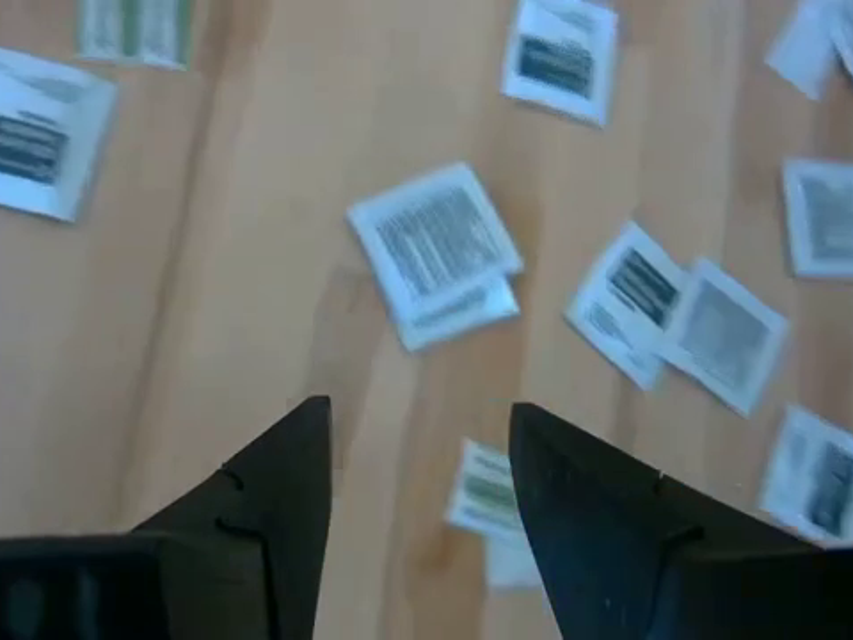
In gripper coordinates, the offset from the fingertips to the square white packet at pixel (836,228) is 212 mm right, 5 mm up and 180 mm forward.
